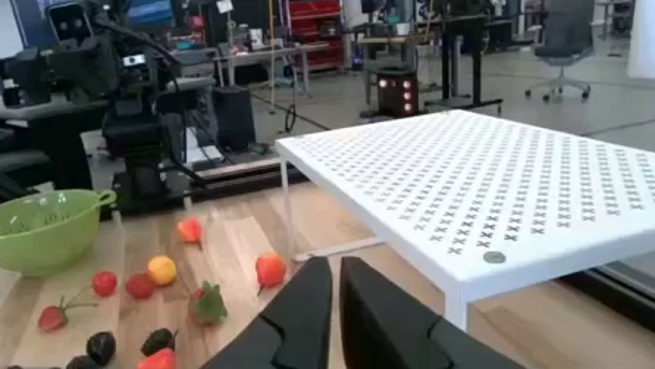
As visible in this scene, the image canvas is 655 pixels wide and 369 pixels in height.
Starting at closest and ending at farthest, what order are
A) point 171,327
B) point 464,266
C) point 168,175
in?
point 464,266 < point 171,327 < point 168,175

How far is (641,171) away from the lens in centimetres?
32.1

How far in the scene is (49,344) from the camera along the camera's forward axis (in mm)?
405

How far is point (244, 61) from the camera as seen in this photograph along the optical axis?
4.489 metres

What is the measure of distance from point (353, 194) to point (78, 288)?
0.354 metres

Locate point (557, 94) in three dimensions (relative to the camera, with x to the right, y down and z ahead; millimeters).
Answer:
(2252, -881, 4908)

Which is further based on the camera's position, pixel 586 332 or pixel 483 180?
pixel 586 332

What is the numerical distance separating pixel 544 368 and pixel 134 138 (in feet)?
1.888

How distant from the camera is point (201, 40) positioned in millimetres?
4362

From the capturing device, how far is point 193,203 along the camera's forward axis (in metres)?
0.732

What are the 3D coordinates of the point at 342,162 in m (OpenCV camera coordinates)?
(0.012, -0.018, 0.396)

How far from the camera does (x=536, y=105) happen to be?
182.71 inches

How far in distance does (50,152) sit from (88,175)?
3.35 inches

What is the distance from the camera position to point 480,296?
21.5cm

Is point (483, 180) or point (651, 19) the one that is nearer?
point (483, 180)

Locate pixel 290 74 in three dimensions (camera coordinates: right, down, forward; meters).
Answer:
(-0.389, -1.116, 4.876)

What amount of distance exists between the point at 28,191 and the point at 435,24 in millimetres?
4274

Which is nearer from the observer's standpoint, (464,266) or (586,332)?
(464,266)

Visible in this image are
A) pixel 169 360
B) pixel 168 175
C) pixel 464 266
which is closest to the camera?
pixel 464 266

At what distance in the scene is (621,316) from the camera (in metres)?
0.401

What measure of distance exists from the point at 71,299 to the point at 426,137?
0.395m

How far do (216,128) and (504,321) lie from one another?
373.7cm

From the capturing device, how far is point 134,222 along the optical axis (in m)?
0.671
